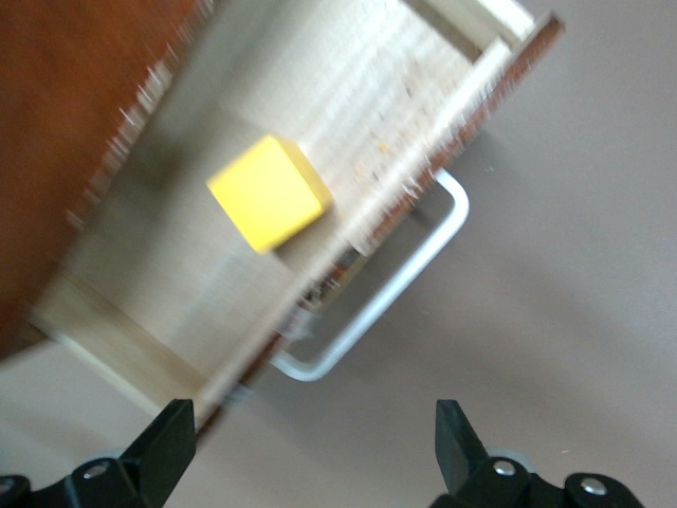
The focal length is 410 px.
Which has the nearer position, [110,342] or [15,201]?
[15,201]

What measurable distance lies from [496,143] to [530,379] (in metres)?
0.234

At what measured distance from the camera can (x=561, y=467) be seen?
423 mm

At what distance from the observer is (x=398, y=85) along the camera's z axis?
0.259m

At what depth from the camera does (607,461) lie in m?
0.415

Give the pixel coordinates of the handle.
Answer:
(391, 295)

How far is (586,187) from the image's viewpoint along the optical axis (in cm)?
36.4

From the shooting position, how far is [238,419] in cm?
46.8

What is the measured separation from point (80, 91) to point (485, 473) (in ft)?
0.749

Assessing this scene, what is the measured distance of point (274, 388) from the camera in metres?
0.453

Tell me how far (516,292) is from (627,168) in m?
0.143

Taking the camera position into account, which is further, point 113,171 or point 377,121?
point 377,121

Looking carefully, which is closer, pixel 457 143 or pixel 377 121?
pixel 457 143

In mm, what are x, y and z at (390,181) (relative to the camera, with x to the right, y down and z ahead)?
(26, -42, 221)

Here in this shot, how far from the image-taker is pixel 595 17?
33.6 centimetres

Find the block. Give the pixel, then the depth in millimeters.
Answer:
[267, 193], 231 millimeters

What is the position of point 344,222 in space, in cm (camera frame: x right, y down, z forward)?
(0.2, -2.4, 27.4)

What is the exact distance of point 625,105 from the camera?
34.6 cm

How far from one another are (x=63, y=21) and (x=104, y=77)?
2.9 cm
